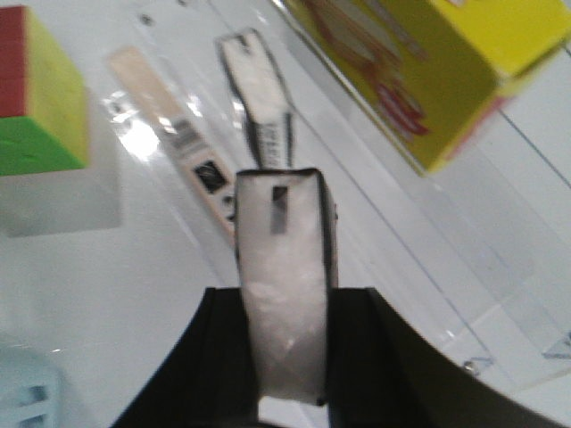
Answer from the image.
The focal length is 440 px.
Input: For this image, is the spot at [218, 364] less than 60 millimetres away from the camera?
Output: No.
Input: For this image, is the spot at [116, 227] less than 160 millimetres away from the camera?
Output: No.
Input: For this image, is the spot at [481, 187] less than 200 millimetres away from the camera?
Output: No.
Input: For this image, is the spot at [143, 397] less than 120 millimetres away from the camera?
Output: Yes.
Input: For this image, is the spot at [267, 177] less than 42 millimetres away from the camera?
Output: No.
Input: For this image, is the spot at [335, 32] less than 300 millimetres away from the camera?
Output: Yes.
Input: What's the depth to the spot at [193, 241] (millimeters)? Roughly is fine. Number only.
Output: 361
